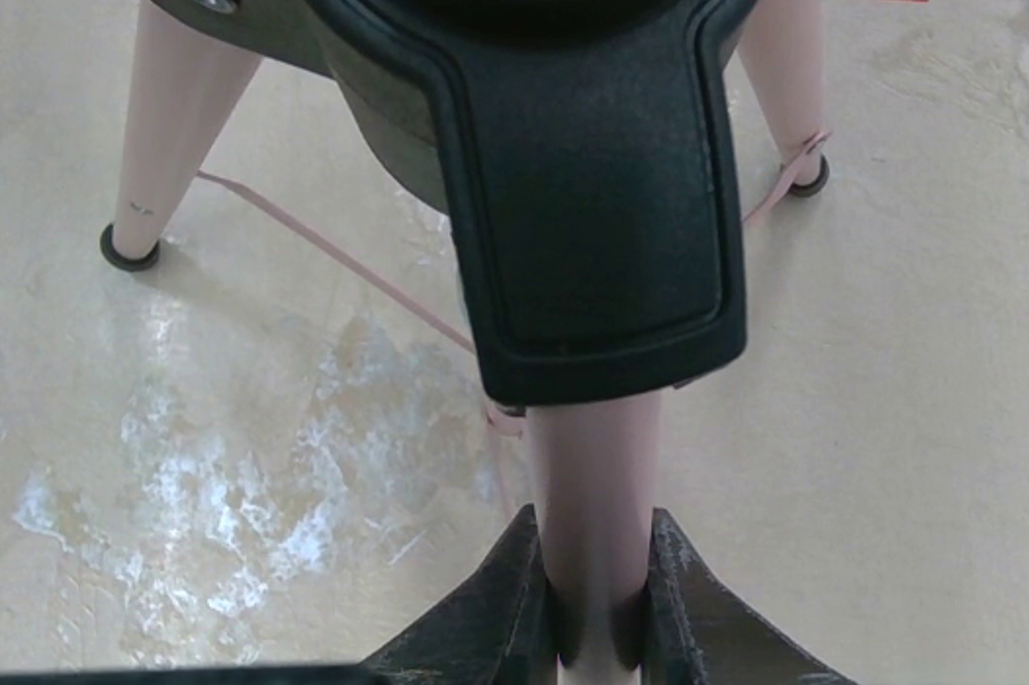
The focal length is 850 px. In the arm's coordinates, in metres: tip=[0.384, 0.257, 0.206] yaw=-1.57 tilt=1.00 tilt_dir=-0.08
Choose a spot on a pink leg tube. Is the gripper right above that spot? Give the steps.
Pink leg tube: at (593, 441)
Where the gripper would land: (595, 572)
Offset right in the picture ≈ -0.008 m
Offset up in the picture ≈ 0.014 m
Picture right, in the arm's axes = (cos(yaw), sin(yaw)) = (cos(-1.57), sin(-1.57)) = (0.001, -1.000)
Picture up, in the arm's axes = (-sin(yaw), cos(yaw)) = (1.000, 0.001)
Move = offset right × picture right + offset up × picture up = -0.008 × (0.001, -1.000) + 0.014 × (1.000, 0.001) = (0.014, 0.008) m
Target = tip + move = (0.384, 0.257) + (0.014, 0.008) = (0.398, 0.265) m
Length of the move = √(0.014² + 0.008²) = 0.016 m
Lined up (within 0.02 m)? 0.016 < 0.02, so yes
